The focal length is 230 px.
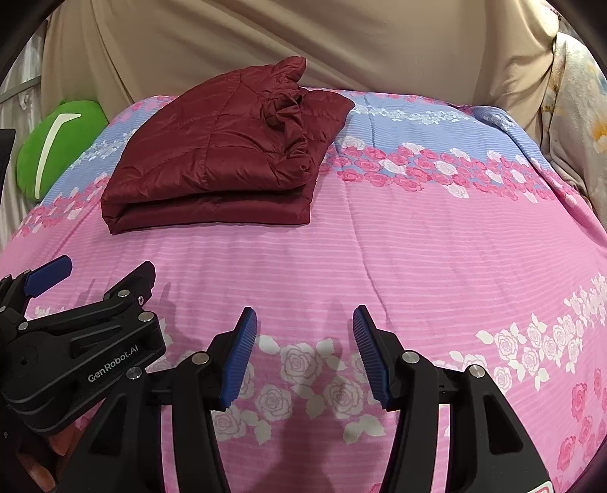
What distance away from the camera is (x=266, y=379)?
0.388ft

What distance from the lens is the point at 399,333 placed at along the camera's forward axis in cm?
13.4

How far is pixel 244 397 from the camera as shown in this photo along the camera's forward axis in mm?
110

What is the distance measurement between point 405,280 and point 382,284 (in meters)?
0.019

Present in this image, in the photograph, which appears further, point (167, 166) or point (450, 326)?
point (167, 166)

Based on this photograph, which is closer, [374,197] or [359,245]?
[359,245]

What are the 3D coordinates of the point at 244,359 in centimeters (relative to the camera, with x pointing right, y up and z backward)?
(-2.6, -4.6, -9.5)

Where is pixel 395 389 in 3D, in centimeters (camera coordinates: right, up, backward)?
(3.1, -4.5, -6.4)

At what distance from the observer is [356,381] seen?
0.116 m

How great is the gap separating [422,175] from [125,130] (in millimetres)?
654

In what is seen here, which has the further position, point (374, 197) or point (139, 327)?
point (374, 197)

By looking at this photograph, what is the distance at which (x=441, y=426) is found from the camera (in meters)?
0.089

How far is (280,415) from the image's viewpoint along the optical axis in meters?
0.103

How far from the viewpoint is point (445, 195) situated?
9.36 inches

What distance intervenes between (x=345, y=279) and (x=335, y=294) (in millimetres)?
15

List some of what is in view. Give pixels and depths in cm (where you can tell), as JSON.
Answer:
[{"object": "bed cover", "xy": [417, 247], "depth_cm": 18.5}, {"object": "pale flowered cloth", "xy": [576, 113]}]

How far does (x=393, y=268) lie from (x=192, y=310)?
151 mm

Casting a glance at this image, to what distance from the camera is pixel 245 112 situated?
8.45 inches
